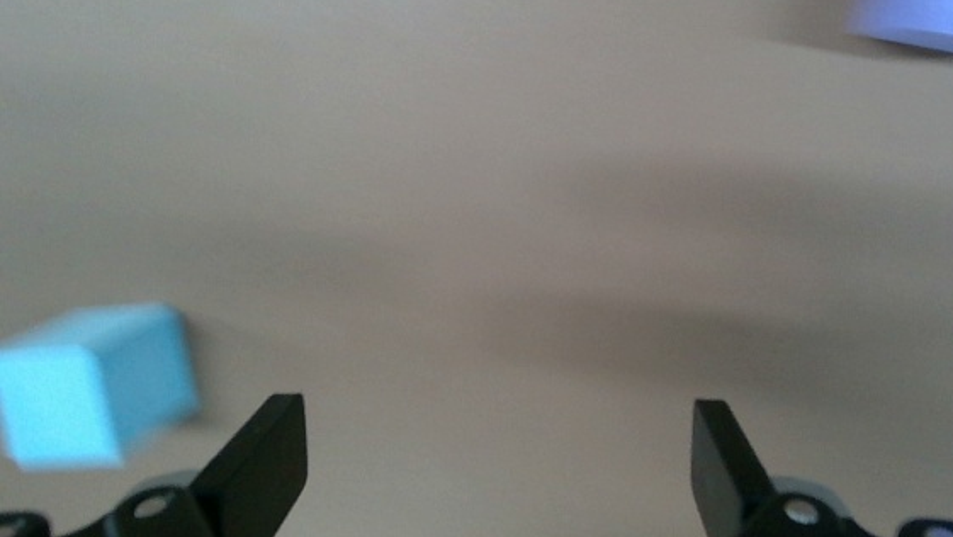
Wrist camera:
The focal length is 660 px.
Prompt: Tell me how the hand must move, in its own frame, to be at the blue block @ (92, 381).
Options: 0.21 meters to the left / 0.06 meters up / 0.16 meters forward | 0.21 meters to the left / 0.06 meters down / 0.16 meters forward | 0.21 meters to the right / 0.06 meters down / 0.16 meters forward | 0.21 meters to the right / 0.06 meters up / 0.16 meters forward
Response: 0.21 meters to the left / 0.06 meters down / 0.16 meters forward

